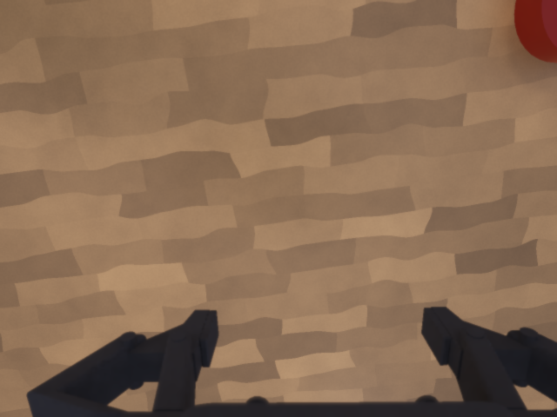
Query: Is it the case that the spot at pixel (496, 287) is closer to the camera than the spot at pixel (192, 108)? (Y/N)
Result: N
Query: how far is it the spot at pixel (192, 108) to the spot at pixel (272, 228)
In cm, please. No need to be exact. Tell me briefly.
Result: Around 8 centimetres.
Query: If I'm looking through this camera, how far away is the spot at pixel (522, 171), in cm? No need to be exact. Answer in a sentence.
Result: Its depth is about 21 centimetres.
